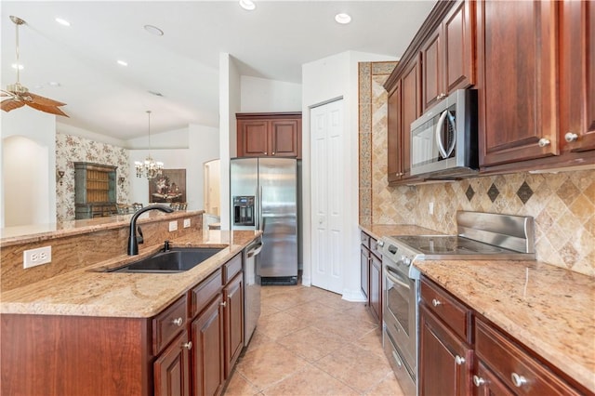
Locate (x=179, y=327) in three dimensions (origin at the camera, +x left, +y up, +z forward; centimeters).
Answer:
(49, -54, 118)

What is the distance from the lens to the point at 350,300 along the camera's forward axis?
342cm

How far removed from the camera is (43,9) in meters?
3.54

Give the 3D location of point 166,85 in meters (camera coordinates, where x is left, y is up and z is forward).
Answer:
(2.57, 2.23, 5.63)

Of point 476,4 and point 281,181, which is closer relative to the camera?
point 476,4

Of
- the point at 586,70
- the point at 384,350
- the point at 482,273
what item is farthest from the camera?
the point at 384,350

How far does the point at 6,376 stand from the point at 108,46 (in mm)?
4740

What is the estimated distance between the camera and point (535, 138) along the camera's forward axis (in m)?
1.09

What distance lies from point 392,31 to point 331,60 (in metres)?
0.88

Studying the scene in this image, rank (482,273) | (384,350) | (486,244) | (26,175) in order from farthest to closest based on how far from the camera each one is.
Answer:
(26,175), (384,350), (486,244), (482,273)

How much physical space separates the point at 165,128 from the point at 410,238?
879cm

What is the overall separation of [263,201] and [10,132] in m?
5.38

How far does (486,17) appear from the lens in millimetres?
1382

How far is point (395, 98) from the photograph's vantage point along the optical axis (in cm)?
290

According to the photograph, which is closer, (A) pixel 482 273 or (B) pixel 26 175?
(A) pixel 482 273

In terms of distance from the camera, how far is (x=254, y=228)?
4.01 metres

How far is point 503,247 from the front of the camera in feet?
5.64

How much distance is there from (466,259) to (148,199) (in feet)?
31.6

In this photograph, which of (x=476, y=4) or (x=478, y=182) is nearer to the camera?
(x=476, y=4)

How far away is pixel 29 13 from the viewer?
3621mm

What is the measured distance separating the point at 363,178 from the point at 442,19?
6.28 feet

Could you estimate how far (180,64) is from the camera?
15.1ft

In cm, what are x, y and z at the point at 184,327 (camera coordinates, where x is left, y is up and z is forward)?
(49, -56, 123)
